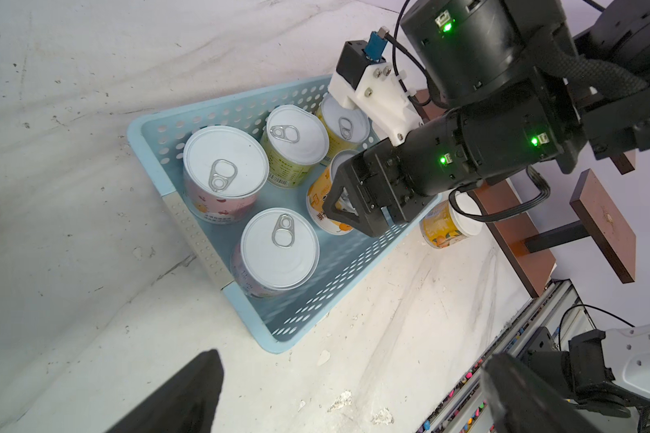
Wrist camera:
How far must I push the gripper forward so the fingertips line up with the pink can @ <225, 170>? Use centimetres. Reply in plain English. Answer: The pink can @ <225, 170> lies ahead of the gripper tips, along the gripper axis, by 18.7 cm.
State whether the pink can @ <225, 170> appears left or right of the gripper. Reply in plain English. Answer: Relative to the gripper, the pink can @ <225, 170> is on the left.
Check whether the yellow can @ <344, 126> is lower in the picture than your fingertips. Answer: No.
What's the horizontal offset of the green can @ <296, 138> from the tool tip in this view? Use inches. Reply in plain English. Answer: Measured left/right from the fingertips, the green can @ <296, 138> sits 2.7 in to the left.
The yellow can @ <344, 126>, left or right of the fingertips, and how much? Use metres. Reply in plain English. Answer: To line the gripper up with the yellow can @ <344, 126>, it needs to move 0.016 m to the left.
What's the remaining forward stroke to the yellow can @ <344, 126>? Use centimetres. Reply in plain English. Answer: Along the tool axis, the yellow can @ <344, 126> sits beyond the tool tip by 31.4 cm.
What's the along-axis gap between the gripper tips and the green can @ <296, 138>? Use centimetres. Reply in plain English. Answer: Looking down the gripper's axis, the fingertips are behind the green can @ <296, 138> by 25.7 cm.
